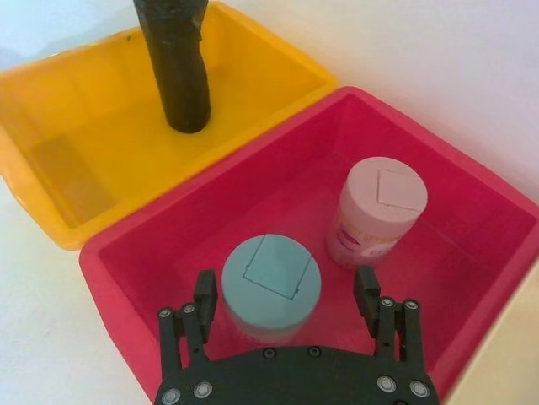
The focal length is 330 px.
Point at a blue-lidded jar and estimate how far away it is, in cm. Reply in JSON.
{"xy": [271, 283], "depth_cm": 16.6}
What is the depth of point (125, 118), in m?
0.35
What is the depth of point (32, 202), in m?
0.21
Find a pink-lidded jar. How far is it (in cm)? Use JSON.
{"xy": [377, 211], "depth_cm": 19.8}
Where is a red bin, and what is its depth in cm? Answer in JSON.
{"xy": [472, 211], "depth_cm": 25.3}
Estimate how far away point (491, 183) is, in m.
0.24
